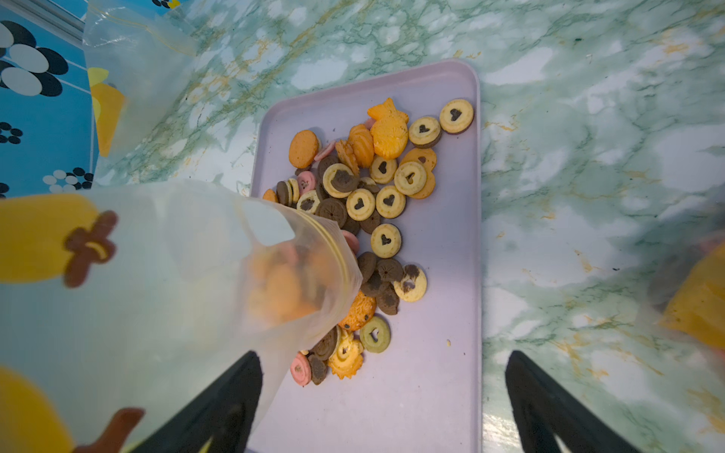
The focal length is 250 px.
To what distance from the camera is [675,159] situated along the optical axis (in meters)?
0.182

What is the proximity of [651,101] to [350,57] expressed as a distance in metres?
0.290

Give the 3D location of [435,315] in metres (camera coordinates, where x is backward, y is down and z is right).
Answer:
(-0.218, 0.075, 0.051)

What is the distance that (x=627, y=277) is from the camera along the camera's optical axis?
17.9 centimetres

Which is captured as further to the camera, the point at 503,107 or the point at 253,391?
the point at 503,107

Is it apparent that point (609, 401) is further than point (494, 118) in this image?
No

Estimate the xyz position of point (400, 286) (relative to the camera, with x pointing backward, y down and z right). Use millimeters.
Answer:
(-229, 54, 22)

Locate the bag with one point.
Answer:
(157, 274)

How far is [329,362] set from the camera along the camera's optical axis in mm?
238

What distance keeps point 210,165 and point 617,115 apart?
47.1 cm

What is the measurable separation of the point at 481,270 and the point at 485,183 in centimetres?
7.2

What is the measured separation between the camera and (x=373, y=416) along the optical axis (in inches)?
8.74

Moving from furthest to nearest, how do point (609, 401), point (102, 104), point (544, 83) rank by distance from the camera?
point (102, 104)
point (544, 83)
point (609, 401)

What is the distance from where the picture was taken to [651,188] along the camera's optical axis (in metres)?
0.183

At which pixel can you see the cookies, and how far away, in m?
(376, 188), 0.254 m

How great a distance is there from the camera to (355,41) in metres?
0.313

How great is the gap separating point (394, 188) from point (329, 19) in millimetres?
256

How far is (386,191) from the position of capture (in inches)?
9.67

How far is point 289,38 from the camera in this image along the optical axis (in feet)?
1.179
